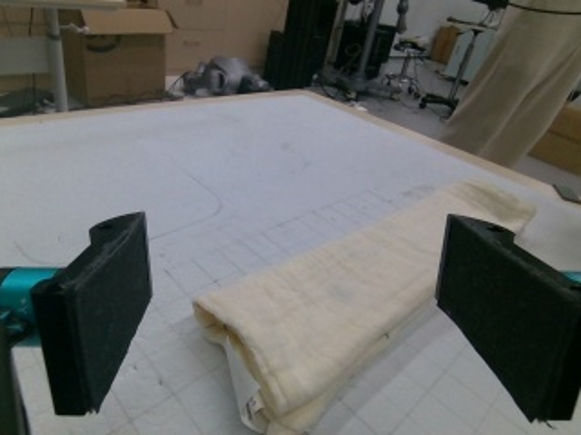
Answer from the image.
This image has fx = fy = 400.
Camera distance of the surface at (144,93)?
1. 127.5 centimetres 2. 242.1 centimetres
2
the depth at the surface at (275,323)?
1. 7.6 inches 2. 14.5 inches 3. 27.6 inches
1
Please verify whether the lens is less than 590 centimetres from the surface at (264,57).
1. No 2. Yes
2
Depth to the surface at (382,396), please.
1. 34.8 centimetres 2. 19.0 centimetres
2
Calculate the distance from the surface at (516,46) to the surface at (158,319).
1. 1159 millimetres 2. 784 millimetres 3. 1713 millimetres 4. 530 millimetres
1
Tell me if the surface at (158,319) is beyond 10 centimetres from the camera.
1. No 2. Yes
2
